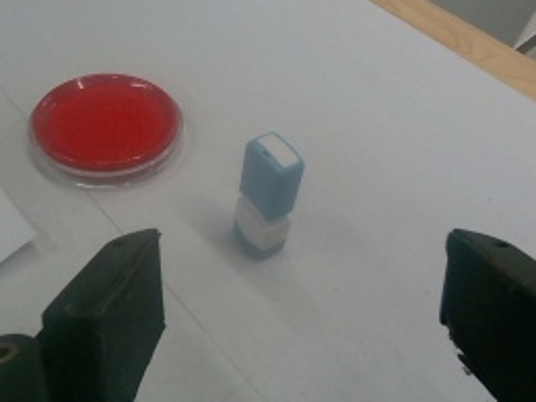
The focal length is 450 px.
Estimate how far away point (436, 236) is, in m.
0.241
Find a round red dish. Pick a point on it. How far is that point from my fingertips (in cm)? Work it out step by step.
Where the fingertips would meet: pixel (298, 260), depth ≈ 11.2 cm
Round red dish: pixel (104, 120), depth ≈ 24.3 cm
Forward = object depth − fingertip depth = 24.3 − 11.2 = 13.1 cm
Right of the fingertips ≈ -9.5 cm
Down from the fingertips ≈ -6.8 cm
Straight-line distance = √(forward² + right² + down²) = √(13.1² + (-9.5)² + (-6.8)²) = 17.6 cm
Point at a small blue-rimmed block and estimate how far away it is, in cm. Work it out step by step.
Position in the image: (271, 163)
Edge pixels: (260, 210), (280, 139)
Size in the image = √((280 − 260)² + (210 − 139)²) = 74 px
Physical size ≈ 3.1 cm
Depth = focal length × physical size ÷ size in the image = 450 × 3.1 ÷ 74 = 18.9 cm
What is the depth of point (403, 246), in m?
0.235
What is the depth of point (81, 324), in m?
0.067
